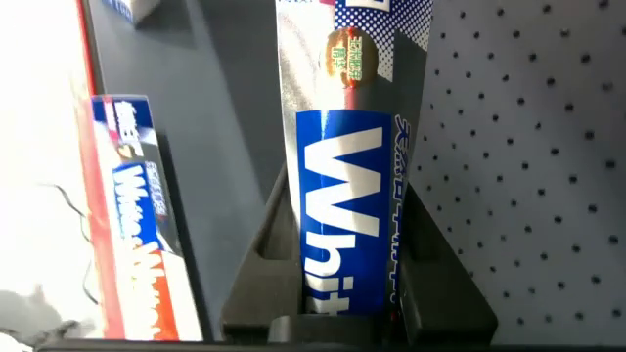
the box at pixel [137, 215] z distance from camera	24.5 cm.
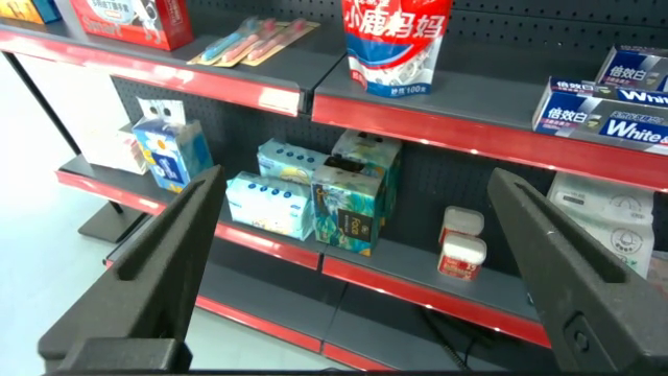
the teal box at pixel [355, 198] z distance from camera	65.4 cm.
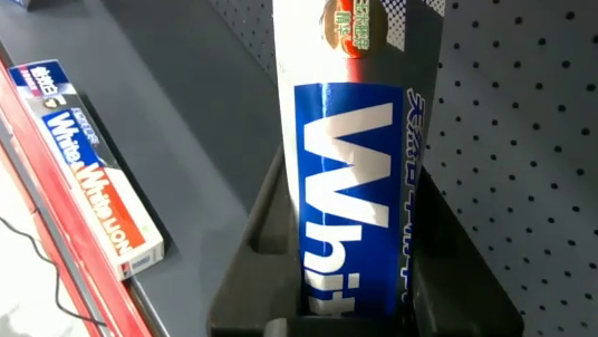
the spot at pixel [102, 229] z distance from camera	32.5 cm.
